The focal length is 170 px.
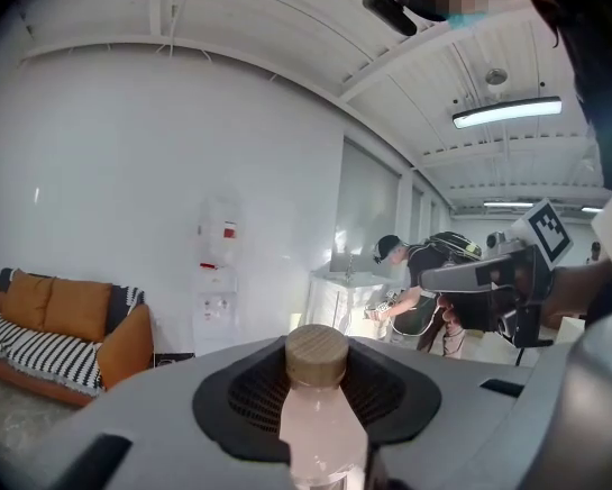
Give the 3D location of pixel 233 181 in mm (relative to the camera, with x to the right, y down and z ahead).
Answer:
(-579, -505, 1255)

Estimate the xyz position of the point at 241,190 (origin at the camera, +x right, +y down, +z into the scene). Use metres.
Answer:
(-0.515, -0.440, 1.298)

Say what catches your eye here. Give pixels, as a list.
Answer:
- pale pink bottle (317, 435)
- round wooden cap (317, 355)

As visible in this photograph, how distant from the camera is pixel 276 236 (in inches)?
57.75

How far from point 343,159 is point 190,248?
1.903 metres

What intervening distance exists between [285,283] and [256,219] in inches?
24.71

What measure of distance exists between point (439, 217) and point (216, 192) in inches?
182.96

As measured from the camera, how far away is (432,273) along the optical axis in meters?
0.155

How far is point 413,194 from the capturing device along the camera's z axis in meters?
3.030

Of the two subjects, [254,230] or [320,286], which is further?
[320,286]

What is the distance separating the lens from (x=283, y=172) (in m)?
1.468

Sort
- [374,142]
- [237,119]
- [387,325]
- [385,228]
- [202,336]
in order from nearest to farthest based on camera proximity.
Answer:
[202,336], [237,119], [387,325], [374,142], [385,228]

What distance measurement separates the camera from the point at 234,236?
3.502ft

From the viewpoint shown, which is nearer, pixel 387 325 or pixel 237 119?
pixel 237 119

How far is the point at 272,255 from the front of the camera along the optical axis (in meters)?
1.453

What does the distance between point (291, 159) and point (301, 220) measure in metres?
0.594

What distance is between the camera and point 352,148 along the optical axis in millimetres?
2053

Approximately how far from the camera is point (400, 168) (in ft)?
8.377
